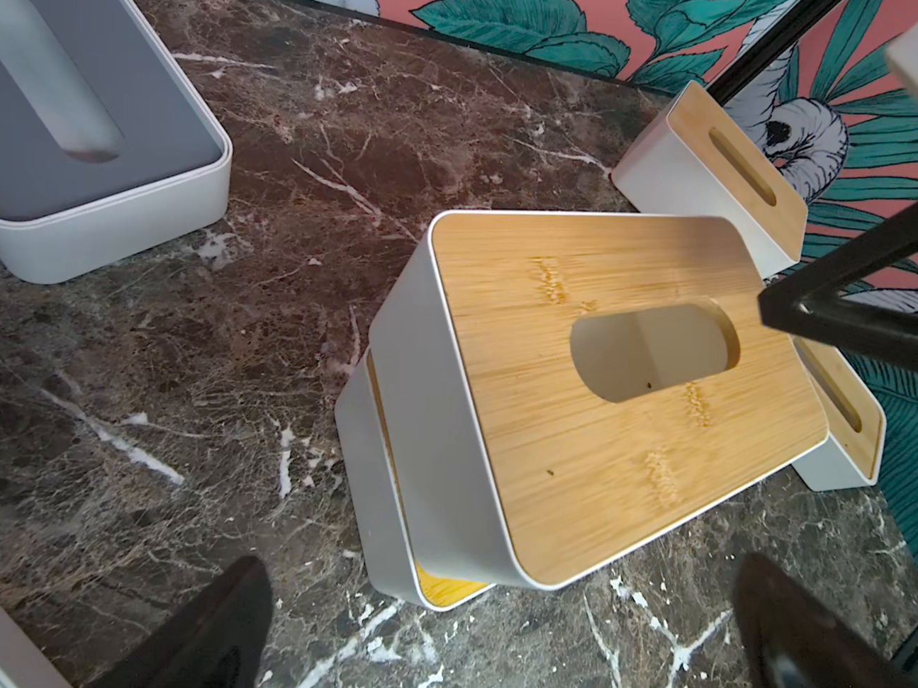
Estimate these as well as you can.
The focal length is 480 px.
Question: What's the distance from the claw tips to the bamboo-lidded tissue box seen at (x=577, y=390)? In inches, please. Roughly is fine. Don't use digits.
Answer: Four inches.

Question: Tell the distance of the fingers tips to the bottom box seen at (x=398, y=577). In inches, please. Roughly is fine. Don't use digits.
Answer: Seven inches.

